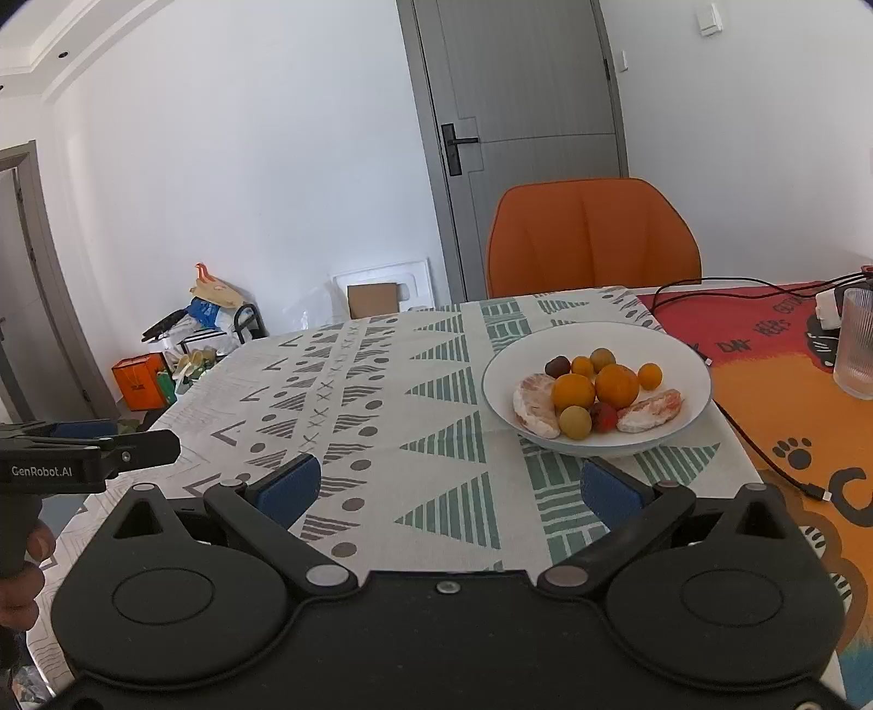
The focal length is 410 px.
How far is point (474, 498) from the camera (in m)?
0.291
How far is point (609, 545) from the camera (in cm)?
6.3
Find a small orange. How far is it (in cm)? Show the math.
Location: (571, 390)
Opposite edges: (551, 394), (594, 388)
Size in pixels = sqrt((594 - 551)**2 + (394 - 388)**2) = 43 px
Physical size ~ 3.8 cm
Depth = focal length * physical size / size in pixels = 410 * 3.8 / 43 = 36.2 cm
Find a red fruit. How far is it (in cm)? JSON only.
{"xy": [604, 418], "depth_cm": 31.2}
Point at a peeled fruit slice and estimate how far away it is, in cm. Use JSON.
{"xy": [532, 397], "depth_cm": 35.0}
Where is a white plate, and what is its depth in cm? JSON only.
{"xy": [634, 346], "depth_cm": 39.0}
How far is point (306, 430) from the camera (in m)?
0.407
